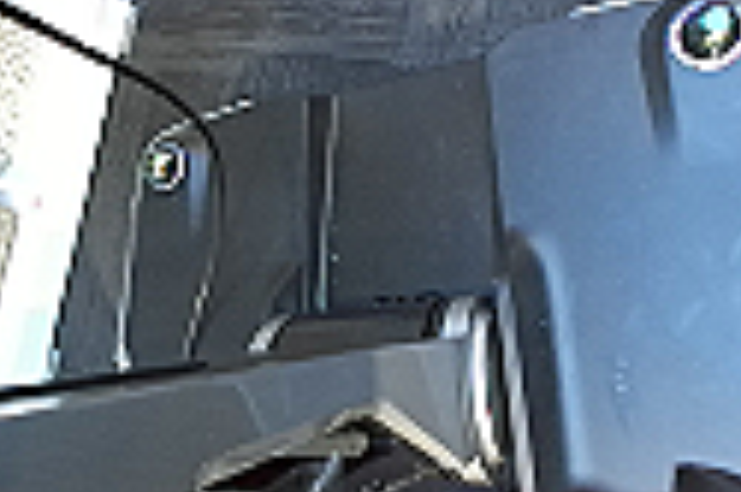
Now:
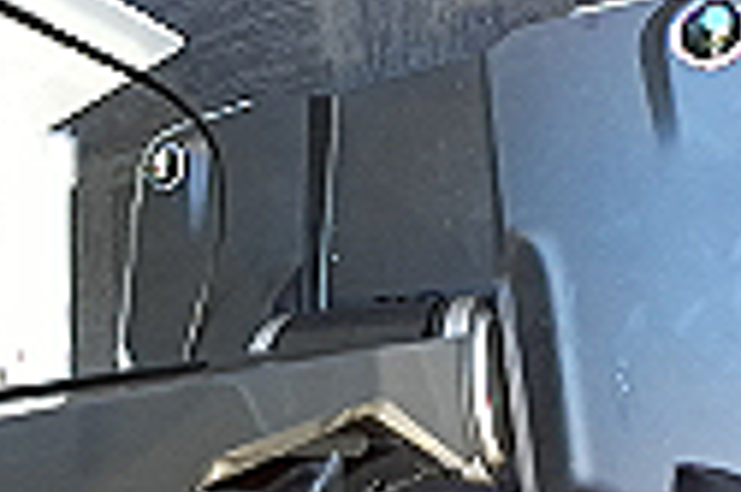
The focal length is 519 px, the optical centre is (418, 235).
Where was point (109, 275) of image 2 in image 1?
[136, 152]
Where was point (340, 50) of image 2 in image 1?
[422, 3]
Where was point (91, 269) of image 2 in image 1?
[121, 141]
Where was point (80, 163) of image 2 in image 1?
[135, 31]
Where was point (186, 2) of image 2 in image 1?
out of view
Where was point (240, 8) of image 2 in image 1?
out of view
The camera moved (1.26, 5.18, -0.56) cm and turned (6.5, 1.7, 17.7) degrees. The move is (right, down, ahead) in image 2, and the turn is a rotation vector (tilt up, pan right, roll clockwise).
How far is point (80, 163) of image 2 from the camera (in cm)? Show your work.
Same point in image 1: (135, 31)
Lens distortion: small
With the camera's turn undone = (135, 31) rotated by (-6.5, -1.7, -17.7) degrees = (83, 188)
Disparity in y = 188 - 163 = 25 px
Pixels from centre = 188 - 235 = -47 px
Depth = (focal length * move down - pixels from centre * move ahead) / disparity = (519 * 5.18 - (-47) * (-0.56)) / 25 = (2688.42 - 26.32) / 25 = 2662.1 / 25 = 106.5 cm
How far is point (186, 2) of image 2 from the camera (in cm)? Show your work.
Same point in image 1: out of view, so can't triangulate
Estimated depth ~ 99.1 cm
